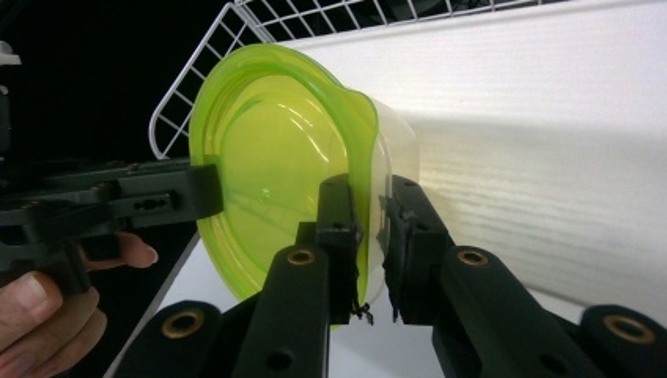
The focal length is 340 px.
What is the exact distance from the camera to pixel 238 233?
0.604ft

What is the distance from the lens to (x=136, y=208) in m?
0.163

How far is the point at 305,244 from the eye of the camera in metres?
0.076

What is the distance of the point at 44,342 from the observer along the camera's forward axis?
0.169 meters

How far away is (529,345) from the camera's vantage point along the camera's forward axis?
0.049 metres

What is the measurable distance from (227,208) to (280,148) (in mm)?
57

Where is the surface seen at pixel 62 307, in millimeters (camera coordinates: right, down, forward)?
(-143, 63, 179)

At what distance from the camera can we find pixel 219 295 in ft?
1.617

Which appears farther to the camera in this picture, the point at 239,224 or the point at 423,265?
the point at 239,224

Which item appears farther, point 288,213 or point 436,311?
point 288,213

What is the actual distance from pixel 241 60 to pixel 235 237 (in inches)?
3.64

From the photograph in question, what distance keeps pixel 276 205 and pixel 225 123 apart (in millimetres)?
47

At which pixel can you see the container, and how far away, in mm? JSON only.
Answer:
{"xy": [268, 166], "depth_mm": 156}

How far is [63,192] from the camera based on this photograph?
5.89 inches

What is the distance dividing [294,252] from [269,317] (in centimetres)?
2.0

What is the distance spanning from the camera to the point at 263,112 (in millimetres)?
147

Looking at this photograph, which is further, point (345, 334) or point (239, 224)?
point (345, 334)

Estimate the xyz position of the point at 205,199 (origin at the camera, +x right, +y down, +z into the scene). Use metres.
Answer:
(-0.065, 0.005, 0.174)
